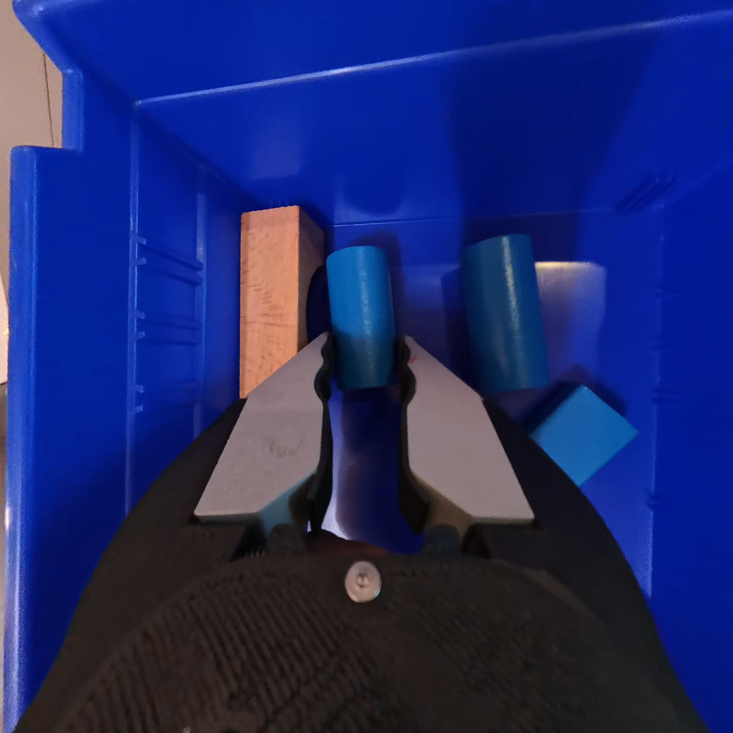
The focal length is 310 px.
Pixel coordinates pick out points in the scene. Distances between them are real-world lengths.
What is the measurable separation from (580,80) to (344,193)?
0.085 meters

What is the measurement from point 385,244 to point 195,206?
85 millimetres

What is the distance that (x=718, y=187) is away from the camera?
112 millimetres

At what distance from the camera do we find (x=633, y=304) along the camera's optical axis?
13.8 cm

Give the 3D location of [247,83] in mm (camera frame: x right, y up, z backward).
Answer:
(-34, 80, -87)

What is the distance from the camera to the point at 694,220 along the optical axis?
0.398 feet

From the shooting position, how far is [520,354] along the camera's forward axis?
119 millimetres

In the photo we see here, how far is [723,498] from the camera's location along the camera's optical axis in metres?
0.108

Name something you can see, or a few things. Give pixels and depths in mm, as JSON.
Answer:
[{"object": "blue cylinder", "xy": [361, 317], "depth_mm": 130}, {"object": "wooden block", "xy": [270, 301], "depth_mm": 137}, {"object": "blue bin", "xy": [397, 159], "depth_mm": 113}, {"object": "light blue block", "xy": [582, 432], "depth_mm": 127}]

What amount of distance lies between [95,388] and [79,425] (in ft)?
0.034

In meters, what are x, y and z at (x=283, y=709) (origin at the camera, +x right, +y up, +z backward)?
(-0.010, -0.042, -0.038)

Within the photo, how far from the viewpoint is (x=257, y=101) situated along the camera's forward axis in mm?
91

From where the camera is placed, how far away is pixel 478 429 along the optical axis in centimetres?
8.4

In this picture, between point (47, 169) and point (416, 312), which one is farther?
point (416, 312)

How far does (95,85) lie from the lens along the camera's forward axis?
8.4 cm

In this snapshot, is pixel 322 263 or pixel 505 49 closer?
pixel 505 49

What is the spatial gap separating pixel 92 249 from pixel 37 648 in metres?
0.103

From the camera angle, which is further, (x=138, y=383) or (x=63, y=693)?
(x=138, y=383)
